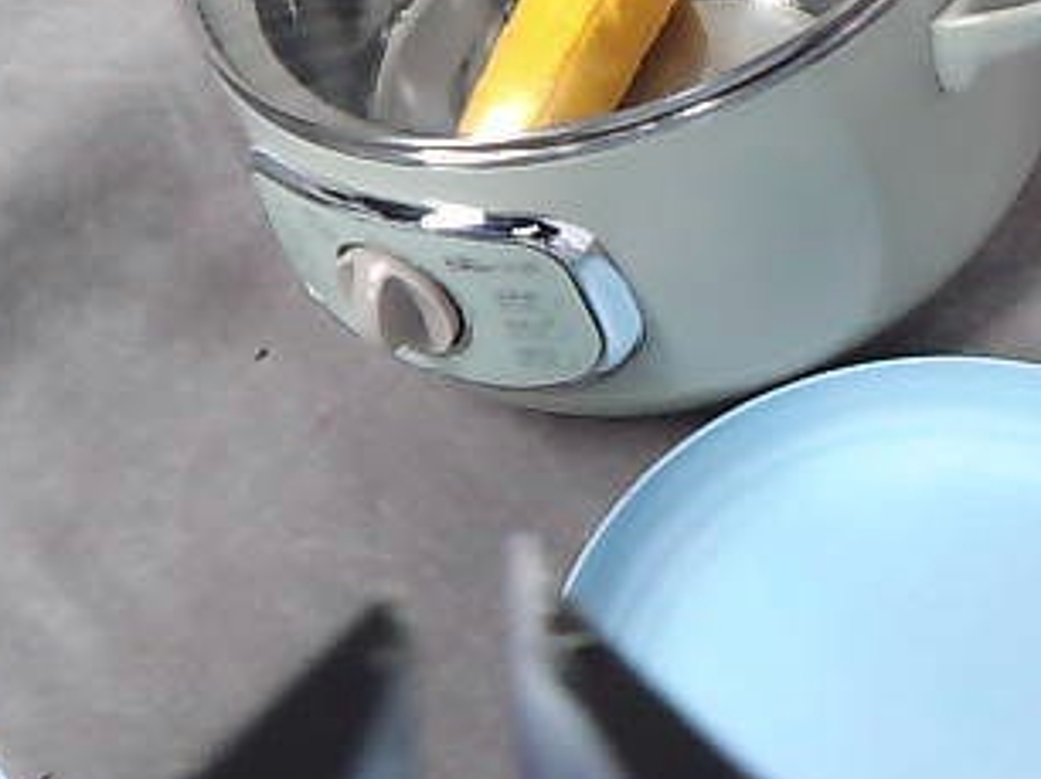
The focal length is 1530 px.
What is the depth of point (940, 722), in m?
0.39
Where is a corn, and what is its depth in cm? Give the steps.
Position in the image: (576, 18)
Edge pixels: (519, 0), (644, 62)
Size in the image = √((644 - 519)² + (62 - 0)²) = 140 px
Real size ≈ 4.4 cm
Depth = focal length × real size / size in the image = 1530 × 4.4 / 140 = 48.1 cm
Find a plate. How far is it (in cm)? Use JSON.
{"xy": [988, 661], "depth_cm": 39.0}
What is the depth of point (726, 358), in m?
0.42
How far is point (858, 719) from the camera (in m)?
0.39
